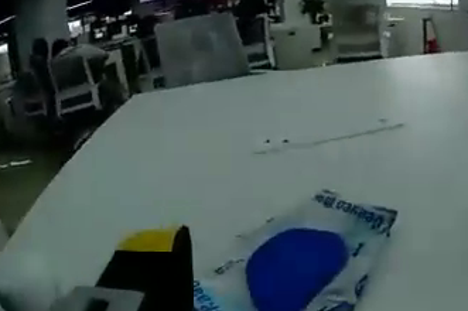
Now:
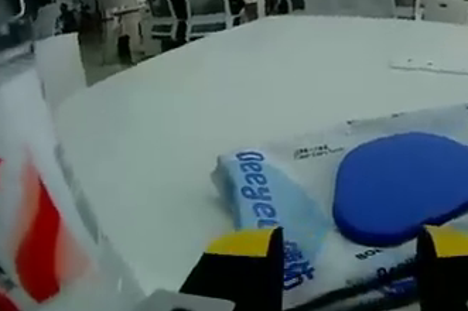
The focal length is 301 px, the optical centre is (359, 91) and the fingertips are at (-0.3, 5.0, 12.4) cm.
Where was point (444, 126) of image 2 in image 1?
[305, 218]
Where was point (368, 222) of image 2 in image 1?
[276, 303]
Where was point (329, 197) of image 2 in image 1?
[248, 294]
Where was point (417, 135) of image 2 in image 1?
[288, 231]
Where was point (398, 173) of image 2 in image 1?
[282, 266]
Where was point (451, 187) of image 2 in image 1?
[318, 265]
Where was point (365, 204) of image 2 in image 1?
[271, 292]
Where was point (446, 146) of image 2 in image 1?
[308, 235]
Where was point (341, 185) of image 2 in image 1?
[252, 285]
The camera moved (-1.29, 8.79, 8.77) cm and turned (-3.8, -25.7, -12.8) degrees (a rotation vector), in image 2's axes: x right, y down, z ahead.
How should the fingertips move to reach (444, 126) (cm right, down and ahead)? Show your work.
In image 1: (305, 218)
Lens distortion: too large to triangulate
Depth by eye ≈ 21.9 cm
Right of the camera ≈ 6.4 cm
Down from the camera ≈ 2.6 cm
Offset = (right, down, depth) − fingertips = (6.4, 2.6, 21.9) − (-0.3, 5.0, 12.4) = (6.7, -2.4, 9.5) cm
Would the fingertips close on that exact spot? no
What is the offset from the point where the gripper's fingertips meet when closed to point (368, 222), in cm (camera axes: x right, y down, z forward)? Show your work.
In image 1: (276, 303)
Lens distortion: too large to triangulate
Depth by eye ≈ 13.6 cm
Right of the camera ≈ 0.4 cm
Down from the camera ≈ 6.3 cm
Offset = (right, down, depth) − fingertips = (0.4, 6.3, 13.6) − (-0.3, 5.0, 12.4) = (0.7, 1.3, 1.2) cm
Would the fingertips close on that exact spot? maybe
